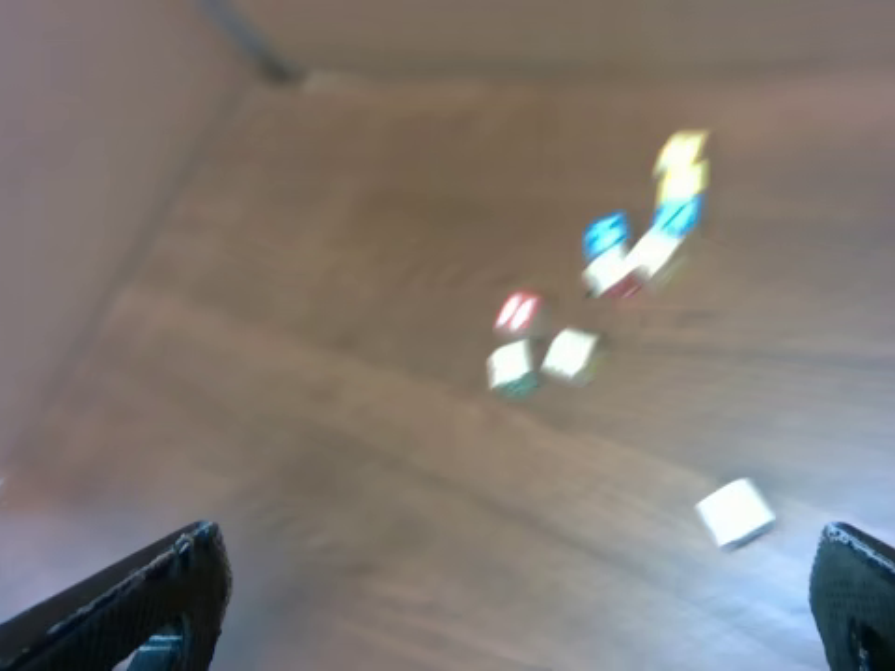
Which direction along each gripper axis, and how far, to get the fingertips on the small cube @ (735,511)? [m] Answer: Move 0.136 metres to the right, 0.187 metres down and 0.227 metres forward.
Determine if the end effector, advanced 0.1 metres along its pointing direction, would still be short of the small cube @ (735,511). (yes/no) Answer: yes
